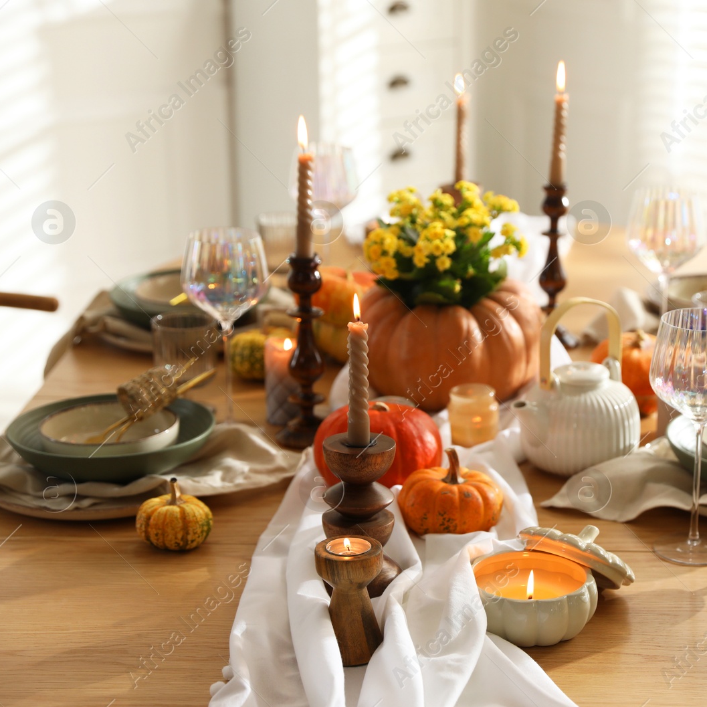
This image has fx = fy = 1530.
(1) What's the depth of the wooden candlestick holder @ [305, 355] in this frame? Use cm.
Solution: About 172.1 centimeters.
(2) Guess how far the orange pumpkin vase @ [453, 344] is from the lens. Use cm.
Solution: 173.5 centimeters from the camera.
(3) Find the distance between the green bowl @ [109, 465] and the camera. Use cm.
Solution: The camera is 155.3 centimeters from the green bowl @ [109, 465].
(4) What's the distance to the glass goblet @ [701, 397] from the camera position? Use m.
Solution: Roughly 1.443 meters.
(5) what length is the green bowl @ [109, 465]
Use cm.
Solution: It's 20.5 centimeters long.
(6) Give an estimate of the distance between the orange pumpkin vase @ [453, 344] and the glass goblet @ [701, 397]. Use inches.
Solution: That's roughly 14.9 inches.
